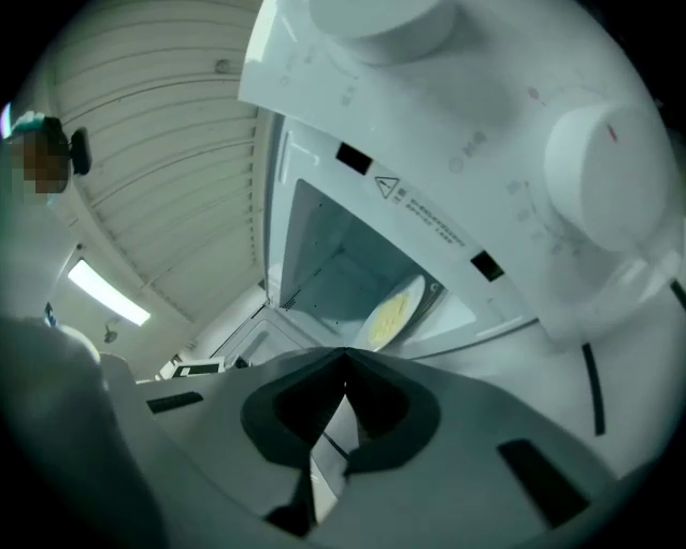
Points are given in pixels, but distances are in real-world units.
Prompt: need distance the spot at pixel column 345, row 191 to the spot at pixel column 262, row 356
Tell me briefly.
Response: Around 32.2 centimeters, point to point.

Prompt: Which is farther away in this picture, the spot at pixel column 301, row 321 or the spot at pixel column 210, row 214? Answer in a sentence.
Response: The farther one is the spot at pixel column 210, row 214.

Prompt: How far is the spot at pixel column 262, row 356 from me, looking through this camera? Tell me briefly.
Response: Depth: 28.1 centimeters.

Prompt: which is deeper the spot at pixel column 345, row 191 or the spot at pixel column 343, row 247
Answer in a sentence.
Response: The spot at pixel column 343, row 247 sits farther back.

Prompt: Depth of the spot at pixel column 199, row 302 from the viewer? Tell me briefly.
Response: 254.1 centimeters.

Prompt: How long would a straight line from the spot at pixel column 301, row 321 to the spot at pixel column 210, row 214 be? Tell me briefly.
Response: About 244.1 centimeters, straight-line.

